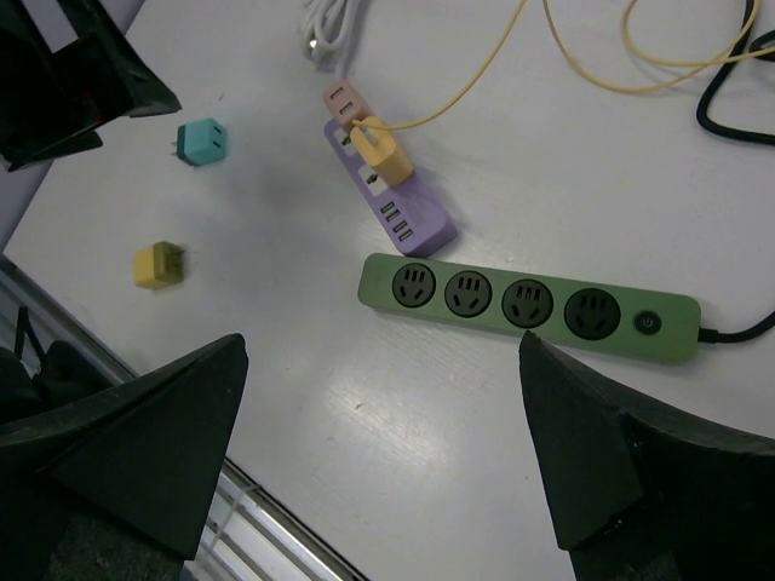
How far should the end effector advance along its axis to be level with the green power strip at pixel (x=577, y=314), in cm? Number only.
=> 11.9
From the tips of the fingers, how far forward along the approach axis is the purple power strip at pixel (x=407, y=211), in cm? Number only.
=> 22.2
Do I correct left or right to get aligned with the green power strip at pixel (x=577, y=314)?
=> right
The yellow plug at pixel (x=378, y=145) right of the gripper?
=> nope
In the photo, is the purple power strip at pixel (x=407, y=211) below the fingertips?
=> nope
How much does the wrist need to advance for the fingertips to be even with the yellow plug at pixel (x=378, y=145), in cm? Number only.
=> 24.1
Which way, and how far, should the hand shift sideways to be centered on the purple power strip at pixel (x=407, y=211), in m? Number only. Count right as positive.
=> +0.012
